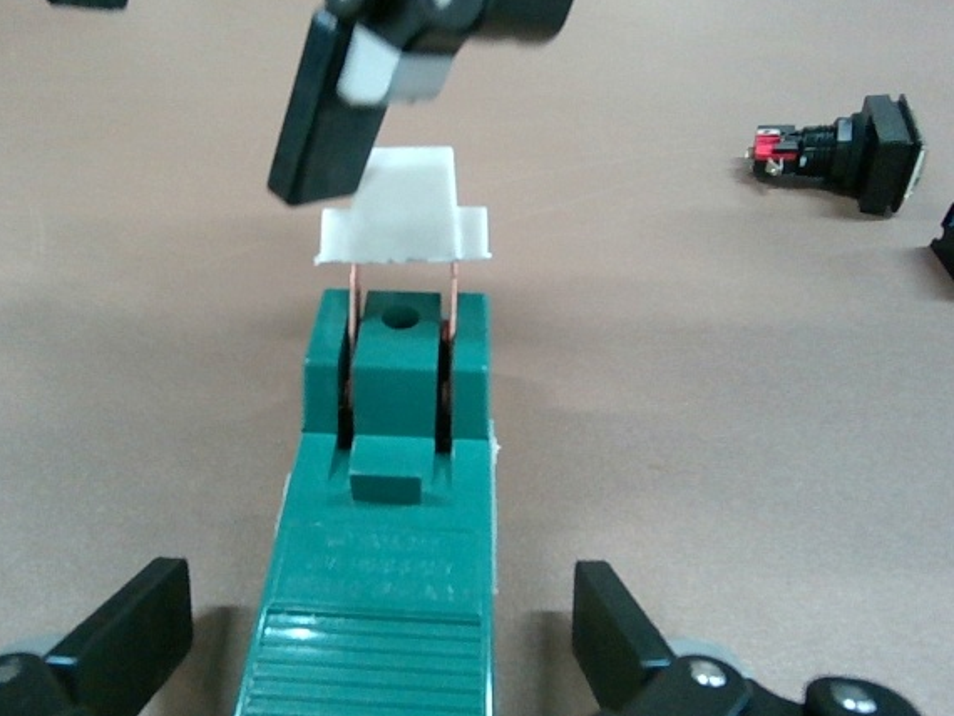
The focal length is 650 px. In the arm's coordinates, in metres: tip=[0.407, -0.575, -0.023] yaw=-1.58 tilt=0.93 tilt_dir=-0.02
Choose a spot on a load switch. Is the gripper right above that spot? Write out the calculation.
Load switch: pixel (385, 524)
Where the gripper would land: (382, 591)
Error right in the picture ≈ 0.003 m
Error up in the picture ≈ -0.009 m (measured in the arm's xy plane; from this camera angle, the point appears above the landing spot)
Picture right, in the arm's axes = (cos(yaw), sin(yaw)) = (cos(-1.58), sin(-1.58)) = (-0.009, -1.000)
Picture up, in the arm's axes = (-sin(yaw), cos(yaw)) = (1.000, -0.009)
Move = error right × picture right + error up × picture up = 0.003 × (-0.009, -1.000) + (-0.009) × (1.000, -0.009) = (-0.009, -0.003) m
Target = tip + move = (0.407, -0.575) + (-0.009, -0.003) = (0.398, -0.578) m
Length of the move = √((-0.009)² + (-0.003)²) = 0.009 m
Lined up (within 0.02 m)? 0.009 < 0.02, so yes
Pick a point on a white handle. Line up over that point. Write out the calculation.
White handle: pixel (402, 214)
Where the gripper would land: (382, 591)
Error right in the picture ≈ 0.005 m
Error up in the picture ≈ 0.064 m
Picture right, in the arm's axes = (cos(yaw), sin(yaw)) = (cos(-1.58), sin(-1.58)) = (-0.009, -1.000)
Picture up, in the arm's axes = (-sin(yaw), cos(yaw)) = (1.000, -0.009)
Move = error right × picture right + error up × picture up = 0.005 × (-0.009, -1.000) + 0.064 × (1.000, -0.009) = (0.064, -0.006) m
Target = tip + move = (0.407, -0.575) + (0.064, -0.006) = (0.471, -0.581) m
Length of the move = √(0.064² + (-0.006)²) = 0.064 m
Lined up to begin with (within 0.02 m)? 0.064 ≥ 0.02, so no
